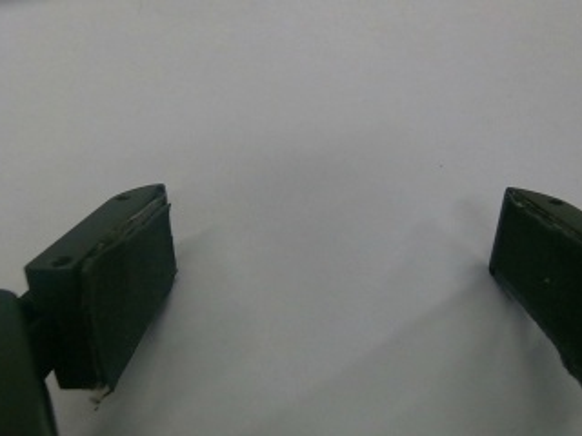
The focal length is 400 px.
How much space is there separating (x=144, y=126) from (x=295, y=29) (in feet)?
0.25

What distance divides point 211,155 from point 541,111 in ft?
0.38

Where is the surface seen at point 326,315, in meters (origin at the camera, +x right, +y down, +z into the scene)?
(0.009, 0.024, 0.098)

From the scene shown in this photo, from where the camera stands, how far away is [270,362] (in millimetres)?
92

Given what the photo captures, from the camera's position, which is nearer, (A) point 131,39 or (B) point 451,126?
(B) point 451,126

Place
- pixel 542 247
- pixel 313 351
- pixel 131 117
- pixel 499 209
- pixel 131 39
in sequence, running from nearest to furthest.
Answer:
pixel 542 247 → pixel 313 351 → pixel 499 209 → pixel 131 117 → pixel 131 39

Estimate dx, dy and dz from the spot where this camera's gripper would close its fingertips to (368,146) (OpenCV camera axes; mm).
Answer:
(16, -19, 21)

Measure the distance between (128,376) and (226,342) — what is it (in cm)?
2.3

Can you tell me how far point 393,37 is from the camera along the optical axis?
0.530 feet

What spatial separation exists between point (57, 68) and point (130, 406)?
128mm

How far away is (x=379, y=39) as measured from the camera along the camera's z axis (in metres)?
0.16

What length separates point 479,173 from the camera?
121mm

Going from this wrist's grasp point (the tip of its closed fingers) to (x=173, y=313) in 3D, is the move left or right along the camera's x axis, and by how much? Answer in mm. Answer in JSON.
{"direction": "left", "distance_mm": 38}

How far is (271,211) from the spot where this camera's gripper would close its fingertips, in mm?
17

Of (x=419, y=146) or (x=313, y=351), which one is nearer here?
(x=313, y=351)

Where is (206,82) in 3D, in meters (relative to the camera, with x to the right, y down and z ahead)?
(-0.031, -0.050, 0.146)

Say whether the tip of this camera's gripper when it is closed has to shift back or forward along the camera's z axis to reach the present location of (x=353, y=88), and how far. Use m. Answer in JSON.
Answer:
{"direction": "forward", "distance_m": 0.037}

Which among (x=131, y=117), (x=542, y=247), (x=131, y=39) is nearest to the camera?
(x=542, y=247)

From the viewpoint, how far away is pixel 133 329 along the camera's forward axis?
7.5 cm

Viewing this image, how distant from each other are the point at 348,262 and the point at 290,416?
40 mm

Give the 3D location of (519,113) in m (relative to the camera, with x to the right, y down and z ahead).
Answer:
(0.081, -0.037, 0.136)

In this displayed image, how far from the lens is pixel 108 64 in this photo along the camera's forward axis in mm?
153

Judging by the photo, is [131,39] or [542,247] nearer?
[542,247]

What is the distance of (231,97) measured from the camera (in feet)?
0.46

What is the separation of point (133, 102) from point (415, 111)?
99 millimetres

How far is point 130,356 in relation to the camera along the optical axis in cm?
7.4

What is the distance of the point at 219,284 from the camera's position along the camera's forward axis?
103mm
